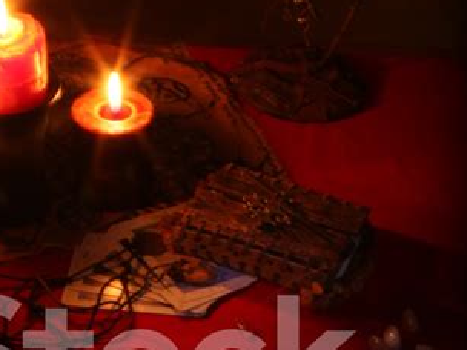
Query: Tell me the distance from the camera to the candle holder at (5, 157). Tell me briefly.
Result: Depth: 100.9 centimetres.
